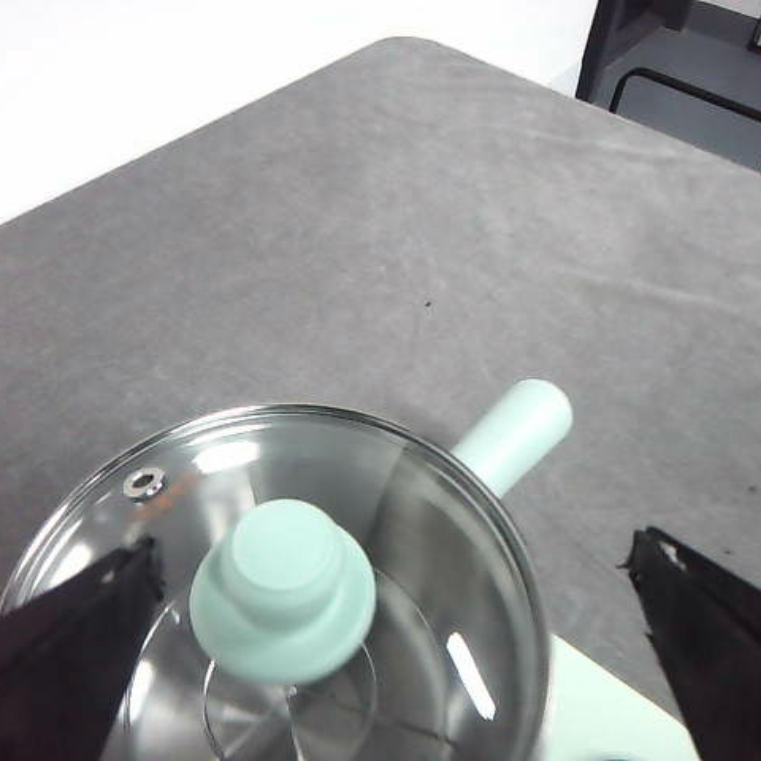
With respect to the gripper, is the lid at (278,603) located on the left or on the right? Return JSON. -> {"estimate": "left"}
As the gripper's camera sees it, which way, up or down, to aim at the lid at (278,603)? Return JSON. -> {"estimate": "down"}
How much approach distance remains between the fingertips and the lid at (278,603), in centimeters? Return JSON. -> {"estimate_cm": 4.0}
